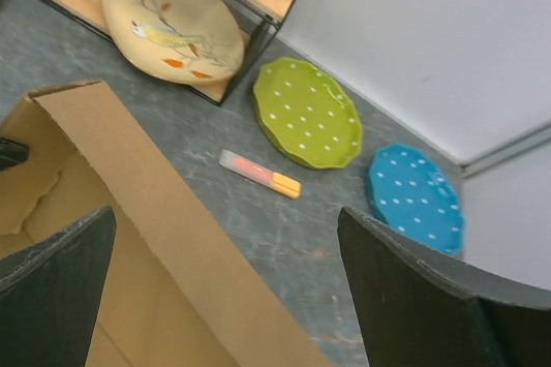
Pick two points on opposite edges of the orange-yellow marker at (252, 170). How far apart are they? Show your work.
Physical size ≈ 11.5 cm
Edges: (221, 156), (300, 192)
Size in pixels = √((300 − 221)² + (192 − 156)²) = 87 px
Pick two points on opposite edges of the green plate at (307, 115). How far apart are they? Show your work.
Physical size ≈ 18.8 cm
Edges: (262, 70), (351, 159)
Size in pixels = √((351 − 262)² + (159 − 70)²) = 126 px
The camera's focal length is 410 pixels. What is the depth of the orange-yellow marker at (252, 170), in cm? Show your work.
Distance from the camera = focal length × physical size ÷ size in pixels = 410 × 11.5 ÷ 87 = 54.2 cm
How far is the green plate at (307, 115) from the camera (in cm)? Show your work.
Distance from the camera = focal length × physical size ÷ size in pixels = 410 × 18.8 ÷ 126 = 61.2 cm
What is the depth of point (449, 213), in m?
0.662
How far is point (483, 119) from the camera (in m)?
0.714
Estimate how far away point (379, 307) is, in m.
0.108
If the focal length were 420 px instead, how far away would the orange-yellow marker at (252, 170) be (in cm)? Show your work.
Distance from the camera = focal length × physical size ÷ size in pixels = 420 × 11.5 ÷ 87 = 55.5 cm
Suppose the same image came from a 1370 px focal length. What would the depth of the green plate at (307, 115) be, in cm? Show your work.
Distance from the camera = focal length × physical size ÷ size in pixels = 1370 × 18.8 ÷ 126 = 204.4 cm
